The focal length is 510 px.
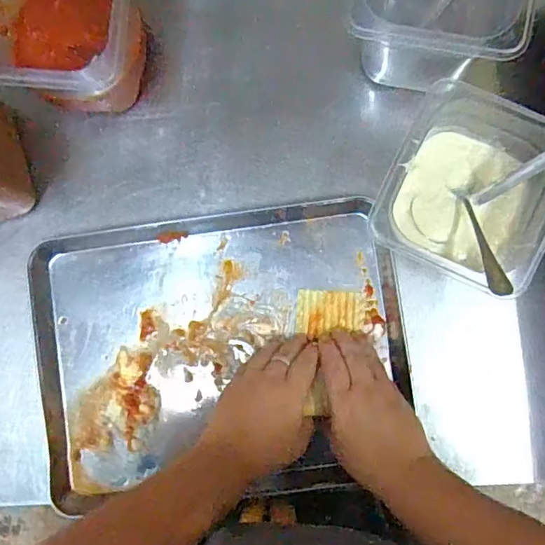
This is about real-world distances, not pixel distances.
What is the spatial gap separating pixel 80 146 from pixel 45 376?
0.265 meters

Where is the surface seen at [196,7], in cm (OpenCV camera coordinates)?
(-8.6, -30.1, 58.3)

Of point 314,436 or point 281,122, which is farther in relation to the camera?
point 281,122

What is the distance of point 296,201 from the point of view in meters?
0.590

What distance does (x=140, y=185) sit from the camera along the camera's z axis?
597mm

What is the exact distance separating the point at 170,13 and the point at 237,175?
7.70 inches

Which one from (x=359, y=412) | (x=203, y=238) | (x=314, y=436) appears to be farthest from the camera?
(x=203, y=238)

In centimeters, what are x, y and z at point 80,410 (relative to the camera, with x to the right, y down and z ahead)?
(-21.6, 15.5, 57.5)

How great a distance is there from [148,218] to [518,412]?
0.464 metres

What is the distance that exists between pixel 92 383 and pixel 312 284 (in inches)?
10.68

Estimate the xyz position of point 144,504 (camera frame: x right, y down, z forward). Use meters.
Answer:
(-0.105, 0.191, 0.421)

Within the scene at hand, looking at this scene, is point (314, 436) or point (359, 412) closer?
point (359, 412)

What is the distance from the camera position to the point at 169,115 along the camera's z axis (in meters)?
0.599

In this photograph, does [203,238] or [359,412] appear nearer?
[359,412]

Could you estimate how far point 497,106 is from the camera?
0.506m

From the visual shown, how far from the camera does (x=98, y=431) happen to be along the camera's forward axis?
0.571m

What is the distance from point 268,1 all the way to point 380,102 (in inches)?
6.76

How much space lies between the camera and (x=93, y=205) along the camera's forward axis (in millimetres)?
592

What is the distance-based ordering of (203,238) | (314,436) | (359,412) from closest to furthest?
1. (359,412)
2. (314,436)
3. (203,238)

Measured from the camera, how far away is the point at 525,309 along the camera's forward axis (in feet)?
1.819

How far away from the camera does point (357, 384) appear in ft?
1.606

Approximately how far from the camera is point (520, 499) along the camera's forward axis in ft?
3.987

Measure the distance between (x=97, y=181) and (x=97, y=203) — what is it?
0.026 metres
